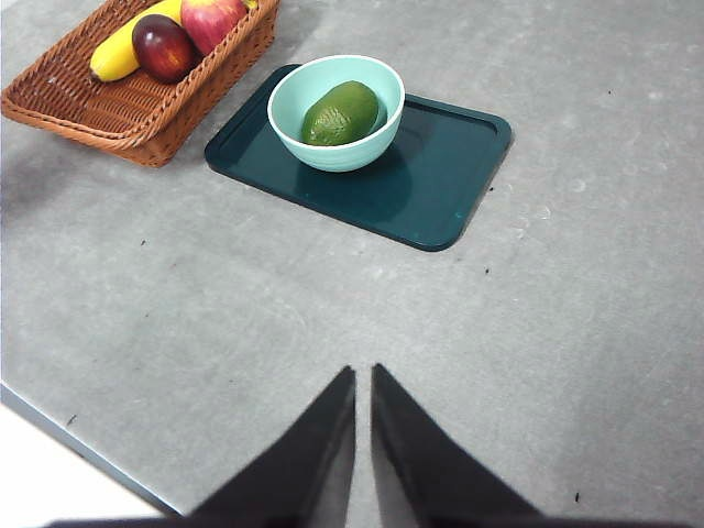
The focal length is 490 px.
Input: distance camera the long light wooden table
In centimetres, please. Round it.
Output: No long light wooden table in this image.
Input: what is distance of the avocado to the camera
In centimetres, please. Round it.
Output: 44
